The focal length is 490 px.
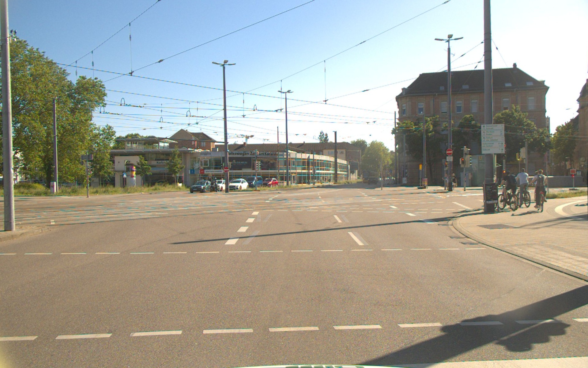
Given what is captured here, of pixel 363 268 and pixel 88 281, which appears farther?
pixel 363 268

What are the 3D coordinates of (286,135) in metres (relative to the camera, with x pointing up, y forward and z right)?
(6.74, 76.69, -1.93)

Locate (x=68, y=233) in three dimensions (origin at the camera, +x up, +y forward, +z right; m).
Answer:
(-1.44, 14.21, -6.64)

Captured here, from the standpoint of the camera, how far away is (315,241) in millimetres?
12789

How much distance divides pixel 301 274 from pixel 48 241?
7.64 meters

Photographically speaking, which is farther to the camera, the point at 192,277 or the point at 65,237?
the point at 65,237

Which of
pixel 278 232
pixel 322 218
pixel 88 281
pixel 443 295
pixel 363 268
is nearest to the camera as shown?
pixel 443 295

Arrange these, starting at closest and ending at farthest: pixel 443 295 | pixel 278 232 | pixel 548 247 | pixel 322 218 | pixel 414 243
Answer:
pixel 443 295 < pixel 548 247 < pixel 414 243 < pixel 278 232 < pixel 322 218

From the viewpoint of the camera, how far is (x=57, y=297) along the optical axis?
6.48 m

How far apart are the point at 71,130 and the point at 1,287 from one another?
69317mm

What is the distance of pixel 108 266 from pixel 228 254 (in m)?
2.41

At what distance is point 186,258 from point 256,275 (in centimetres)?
253

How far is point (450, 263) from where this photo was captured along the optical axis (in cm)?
944

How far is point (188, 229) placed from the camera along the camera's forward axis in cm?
1544

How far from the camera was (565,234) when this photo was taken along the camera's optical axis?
521 inches

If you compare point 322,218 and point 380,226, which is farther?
point 322,218

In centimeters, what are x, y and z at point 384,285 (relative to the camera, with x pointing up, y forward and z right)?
(-148, 736, 127)

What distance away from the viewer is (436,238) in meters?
13.6

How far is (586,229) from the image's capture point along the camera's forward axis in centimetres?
1392

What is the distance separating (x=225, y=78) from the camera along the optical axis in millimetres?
55040

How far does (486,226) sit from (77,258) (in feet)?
40.3

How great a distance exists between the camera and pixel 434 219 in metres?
19.2

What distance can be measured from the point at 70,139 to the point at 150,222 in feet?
197
